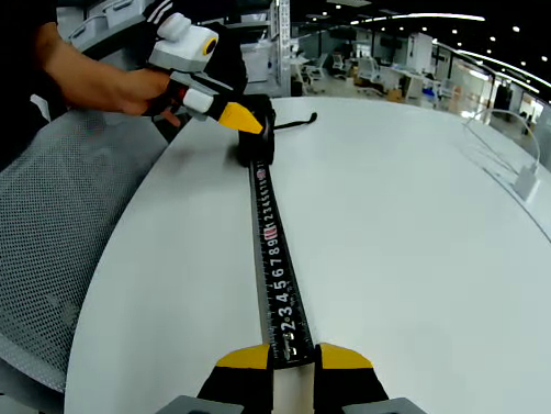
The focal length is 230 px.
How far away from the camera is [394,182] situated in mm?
256

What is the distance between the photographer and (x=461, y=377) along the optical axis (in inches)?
3.23

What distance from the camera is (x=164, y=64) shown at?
0.699 ft

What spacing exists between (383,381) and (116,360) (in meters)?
0.176

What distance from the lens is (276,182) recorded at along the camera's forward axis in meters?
0.260

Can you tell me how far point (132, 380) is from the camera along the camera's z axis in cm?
9.8

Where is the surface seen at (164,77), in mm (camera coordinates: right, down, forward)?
(-135, -156, 224)

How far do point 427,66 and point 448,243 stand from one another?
6.030 m

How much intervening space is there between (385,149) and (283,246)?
26.3 centimetres

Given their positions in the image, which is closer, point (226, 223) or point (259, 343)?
point (259, 343)

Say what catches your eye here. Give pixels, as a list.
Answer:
- grey mesh chair (18, 268)

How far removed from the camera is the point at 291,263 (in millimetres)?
157

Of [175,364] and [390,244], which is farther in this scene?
[390,244]

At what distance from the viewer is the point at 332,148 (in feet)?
1.081

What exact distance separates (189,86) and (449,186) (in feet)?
1.156

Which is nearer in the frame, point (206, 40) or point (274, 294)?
point (274, 294)

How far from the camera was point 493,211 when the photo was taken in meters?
0.208

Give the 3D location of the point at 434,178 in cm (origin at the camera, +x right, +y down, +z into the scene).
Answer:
(21.7, -4.5, 26.7)
